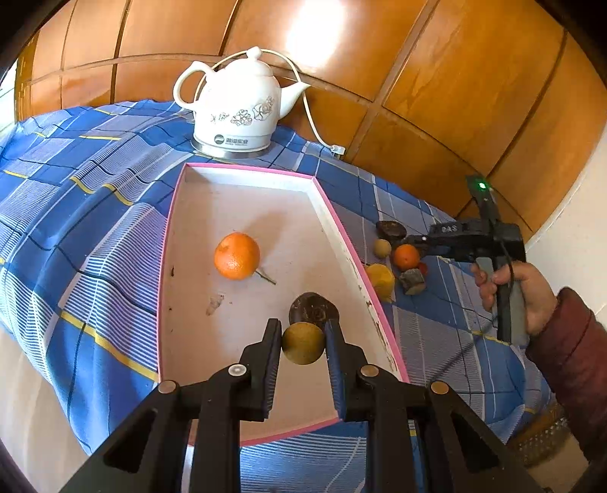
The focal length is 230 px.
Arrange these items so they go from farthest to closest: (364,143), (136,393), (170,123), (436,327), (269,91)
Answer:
(364,143) → (170,123) → (269,91) → (436,327) → (136,393)

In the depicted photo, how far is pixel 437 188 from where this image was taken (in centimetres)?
54.9

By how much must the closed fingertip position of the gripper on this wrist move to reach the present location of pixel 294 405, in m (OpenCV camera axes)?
(-0.005, 0.075, 0.028)

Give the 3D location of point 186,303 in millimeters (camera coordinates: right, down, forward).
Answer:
(-98, 33, 180)

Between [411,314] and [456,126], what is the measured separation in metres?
0.50

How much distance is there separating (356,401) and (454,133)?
0.64m

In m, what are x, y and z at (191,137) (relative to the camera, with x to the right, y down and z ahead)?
(-0.214, -0.246, 0.366)

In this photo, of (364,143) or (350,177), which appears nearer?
(350,177)

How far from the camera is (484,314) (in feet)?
1.16

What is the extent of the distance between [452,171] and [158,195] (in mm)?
664

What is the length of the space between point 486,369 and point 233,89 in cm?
59.3

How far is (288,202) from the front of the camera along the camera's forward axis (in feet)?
1.04

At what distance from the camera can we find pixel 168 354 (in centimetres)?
14.0

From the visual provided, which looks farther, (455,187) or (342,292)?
(455,187)

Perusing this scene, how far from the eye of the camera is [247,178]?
11.94 inches

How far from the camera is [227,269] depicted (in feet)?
0.62

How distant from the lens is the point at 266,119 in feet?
1.09

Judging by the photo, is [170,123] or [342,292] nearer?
[342,292]

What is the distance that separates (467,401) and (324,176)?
44.1cm

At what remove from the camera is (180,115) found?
0.41 metres

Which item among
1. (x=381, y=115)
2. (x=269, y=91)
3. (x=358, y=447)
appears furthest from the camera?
(x=381, y=115)

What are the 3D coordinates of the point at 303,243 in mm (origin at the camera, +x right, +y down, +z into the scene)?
(3, -25, 276)

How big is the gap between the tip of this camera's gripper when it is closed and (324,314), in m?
0.07

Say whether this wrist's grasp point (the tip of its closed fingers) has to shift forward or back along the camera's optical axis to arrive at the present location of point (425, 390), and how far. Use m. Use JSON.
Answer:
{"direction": "back", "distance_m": 0.067}

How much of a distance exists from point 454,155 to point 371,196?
0.995ft

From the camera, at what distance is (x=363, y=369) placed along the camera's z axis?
0.07 m

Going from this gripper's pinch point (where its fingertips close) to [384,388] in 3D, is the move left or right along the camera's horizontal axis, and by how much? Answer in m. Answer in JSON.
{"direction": "right", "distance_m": 0.027}
